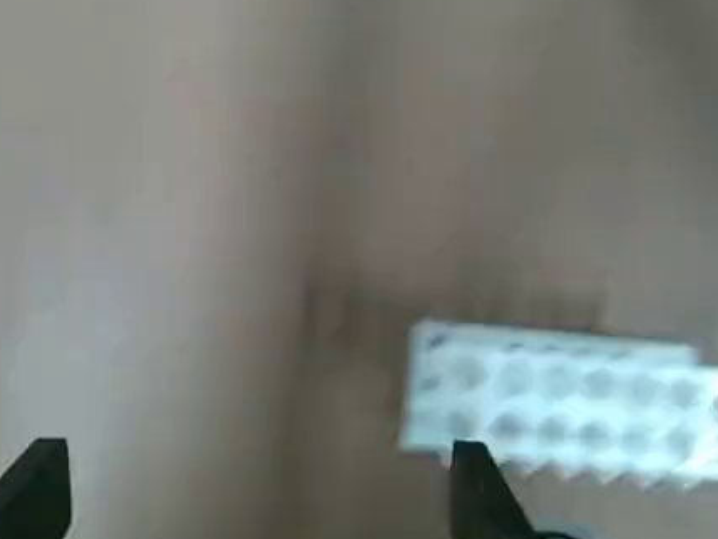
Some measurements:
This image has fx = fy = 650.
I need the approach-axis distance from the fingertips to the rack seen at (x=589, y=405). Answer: The approach depth from the fingertips to the rack seen at (x=589, y=405) is about 11.2 in.
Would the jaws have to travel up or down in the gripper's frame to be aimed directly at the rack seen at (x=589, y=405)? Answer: In gripper coordinates, the vertical direction toward the rack seen at (x=589, y=405) is down.
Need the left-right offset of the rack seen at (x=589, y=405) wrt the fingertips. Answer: For the fingers to line up with the rack seen at (x=589, y=405), the hand should shift 8.1 in right.
